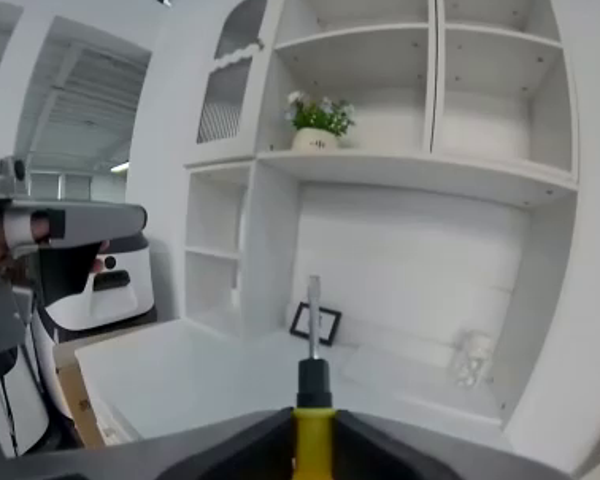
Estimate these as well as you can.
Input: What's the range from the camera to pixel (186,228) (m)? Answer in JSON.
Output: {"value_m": 0.742}
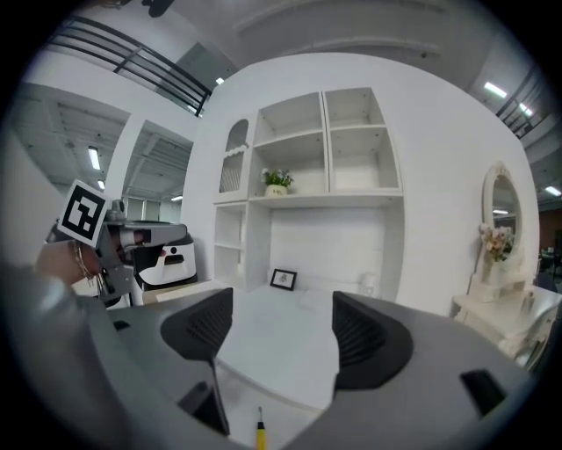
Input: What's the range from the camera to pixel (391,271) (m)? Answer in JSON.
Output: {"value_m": 0.465}
